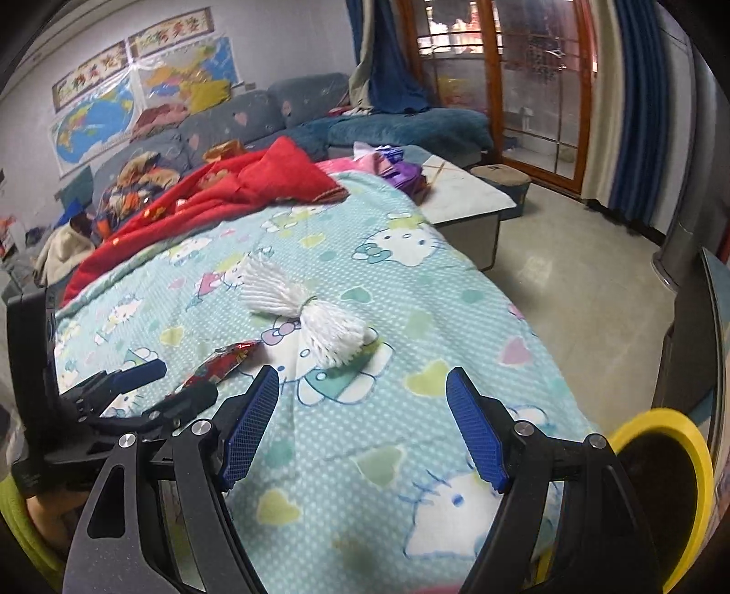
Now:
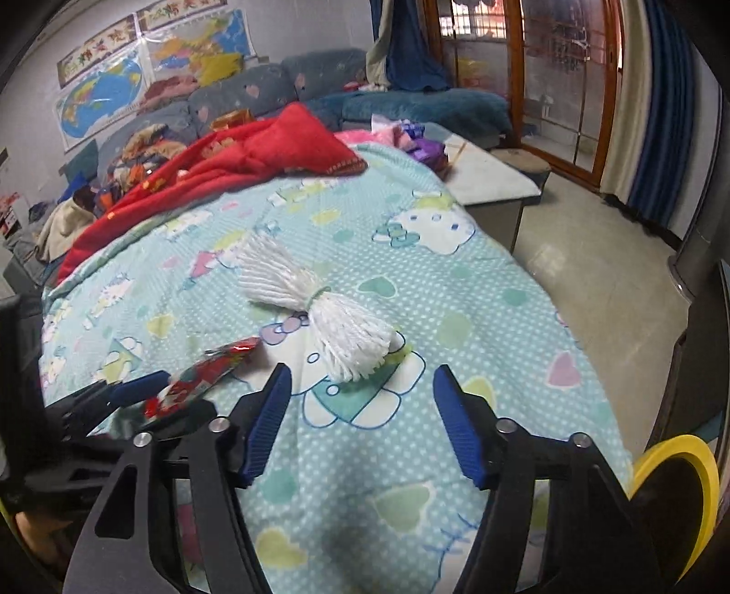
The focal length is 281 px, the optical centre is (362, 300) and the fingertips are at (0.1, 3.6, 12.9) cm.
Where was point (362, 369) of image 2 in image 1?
[343, 356]
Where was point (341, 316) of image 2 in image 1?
[326, 317]
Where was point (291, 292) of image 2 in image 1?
[286, 302]
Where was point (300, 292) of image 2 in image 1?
[293, 301]
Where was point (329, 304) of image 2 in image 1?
[316, 309]
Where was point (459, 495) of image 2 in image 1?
[426, 454]
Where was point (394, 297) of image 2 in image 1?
[370, 303]
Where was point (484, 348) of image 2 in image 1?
[443, 336]
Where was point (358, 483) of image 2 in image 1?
[342, 446]
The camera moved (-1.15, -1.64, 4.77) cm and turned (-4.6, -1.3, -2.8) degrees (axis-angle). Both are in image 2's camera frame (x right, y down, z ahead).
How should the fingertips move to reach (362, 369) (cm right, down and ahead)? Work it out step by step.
Match in image 1: (343, 356)
Lens distortion: small
With the camera's turn undone = (343, 356) rotated by (4.6, 1.3, 2.8) degrees = (347, 332)
Disparity in y = 332 - 369 = -37 px
Pixels from centre = 332 - 300 = 32 px
Depth = (focal length * move down - pixels from centre * move ahead) / disparity = (281 * (-1.64) - 32 * 4.77) / (-37) = (-460.84 - 152.64) / (-37) = -613.48 / (-37) = 16.6 cm
Right of the camera = (x - centre x) * depth / focal length = (362 - 362) * 16.6 / 281 = 0.0 cm
Down from the camera = (y - centre y) * depth / focal length = (369 - 300) * 16.6 / 281 = 4.1 cm
Offset = (right, down, depth) - fingertips = (0.0, 4.1, 16.6) - (0.1, 3.6, 12.9) = (-0.1, 0.5, 3.7) cm
Between the fingers? no
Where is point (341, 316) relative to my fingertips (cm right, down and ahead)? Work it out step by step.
Match in image 1: (326, 317)
Lens distortion: small
With the camera's turn undone = (326, 317) rotated by (4.6, 1.3, 2.8) degrees = (332, 293)
Disparity in y = 293 - 316 = -23 px
Pixels from centre = 293 - 300 = -7 px
Depth = (focal length * move down - pixels from centre * move ahead) / disparity = (281 * (-1.64) - (-7) * 4.77) / (-23) = (-460.84 - (-33.39)) / (-23) = -427.45 / (-23) = 18.6 cm
Right of the camera = (x - centre x) * depth / focal length = (341 - 362) * 18.6 / 281 = -1.4 cm
Down from the camera = (y - centre y) * depth / focal length = (316 - 300) * 18.6 / 281 = 1.1 cm
Offset = (right, down, depth) - fingertips = (-1.4, 1.1, 18.6) - (0.1, 3.6, 12.9) = (-1.5, -2.5, 5.7) cm
Between the fingers? no
